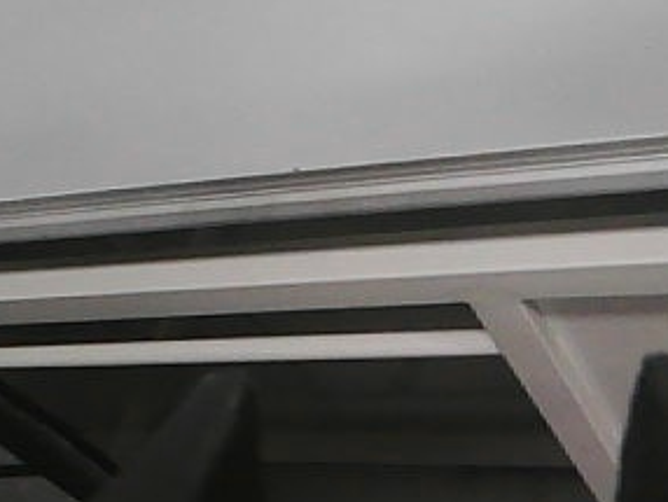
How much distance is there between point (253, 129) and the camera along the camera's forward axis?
361 mm

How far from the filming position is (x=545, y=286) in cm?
38.5

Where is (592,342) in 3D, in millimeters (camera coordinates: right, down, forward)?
(96, 34, 424)

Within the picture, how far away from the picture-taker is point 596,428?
1.531ft

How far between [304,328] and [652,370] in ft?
1.222

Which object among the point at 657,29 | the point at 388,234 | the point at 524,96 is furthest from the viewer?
the point at 388,234

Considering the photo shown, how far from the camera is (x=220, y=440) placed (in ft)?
0.325

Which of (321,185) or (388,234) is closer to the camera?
(321,185)

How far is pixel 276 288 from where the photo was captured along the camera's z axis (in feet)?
1.411

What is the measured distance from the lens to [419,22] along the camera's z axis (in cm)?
30.6

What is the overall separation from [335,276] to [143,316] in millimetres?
125

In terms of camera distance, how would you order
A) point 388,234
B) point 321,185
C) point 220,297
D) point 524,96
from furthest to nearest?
point 220,297
point 388,234
point 321,185
point 524,96

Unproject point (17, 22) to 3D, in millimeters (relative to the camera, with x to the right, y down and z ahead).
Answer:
(-93, -68, 346)

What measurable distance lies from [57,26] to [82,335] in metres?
0.222

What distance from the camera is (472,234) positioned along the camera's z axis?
1.305ft

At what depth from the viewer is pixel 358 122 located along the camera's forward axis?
1.134 ft

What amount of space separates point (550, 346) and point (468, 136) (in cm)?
11.6

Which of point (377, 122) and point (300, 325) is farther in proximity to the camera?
point (300, 325)

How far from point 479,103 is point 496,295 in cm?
9.4

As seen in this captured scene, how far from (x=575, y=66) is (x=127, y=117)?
147mm

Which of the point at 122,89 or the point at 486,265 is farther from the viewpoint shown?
the point at 486,265

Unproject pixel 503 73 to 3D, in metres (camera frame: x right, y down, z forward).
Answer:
(0.047, -0.049, 0.314)

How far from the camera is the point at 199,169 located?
386 mm
